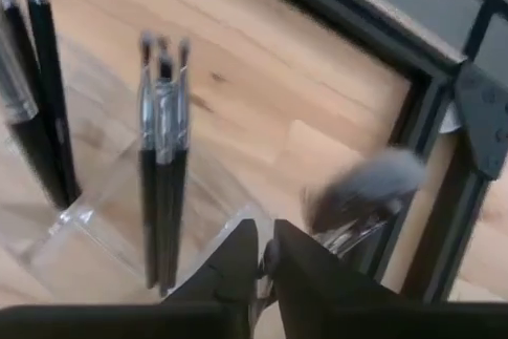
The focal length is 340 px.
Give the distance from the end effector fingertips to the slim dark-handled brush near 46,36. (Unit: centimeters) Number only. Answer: 9.4
